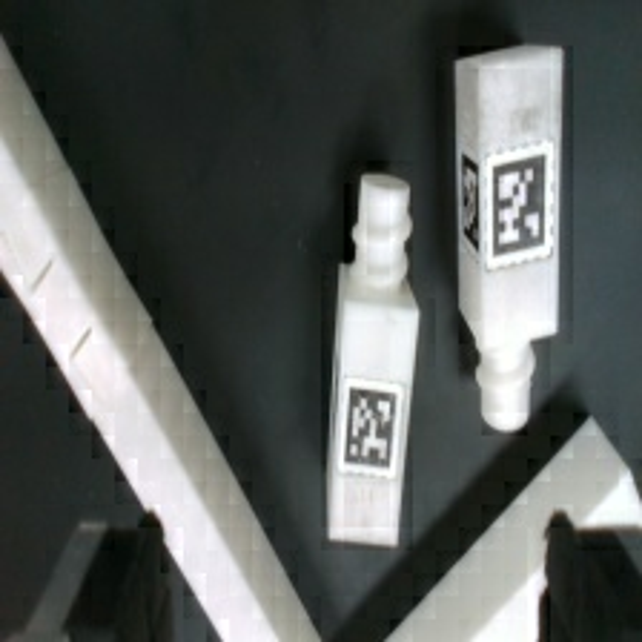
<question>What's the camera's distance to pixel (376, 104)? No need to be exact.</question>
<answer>about 19 centimetres</answer>
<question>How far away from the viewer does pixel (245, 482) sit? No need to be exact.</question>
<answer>about 22 centimetres</answer>
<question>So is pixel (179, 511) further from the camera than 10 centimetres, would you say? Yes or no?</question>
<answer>yes</answer>
